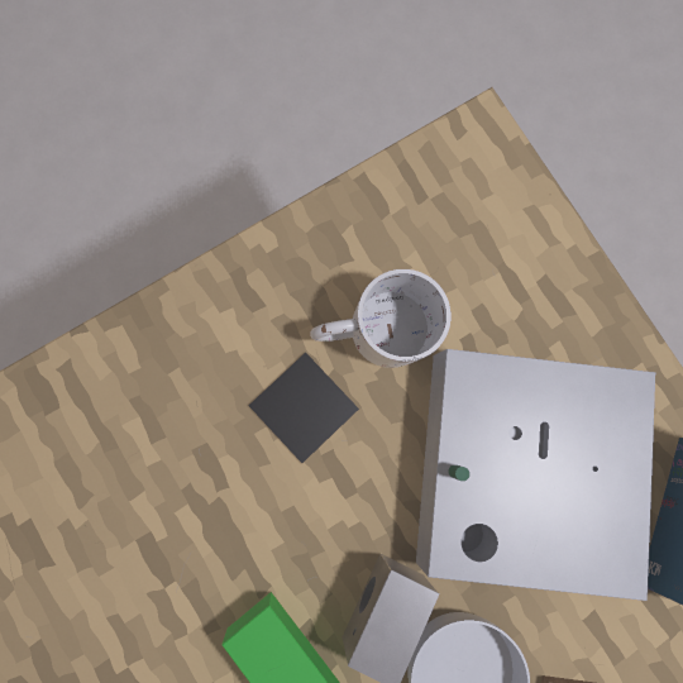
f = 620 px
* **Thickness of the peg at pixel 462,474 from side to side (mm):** 11
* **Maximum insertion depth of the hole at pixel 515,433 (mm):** 8
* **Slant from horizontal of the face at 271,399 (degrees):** 0
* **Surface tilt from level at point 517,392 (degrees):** 0
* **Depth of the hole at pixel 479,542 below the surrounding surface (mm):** 40
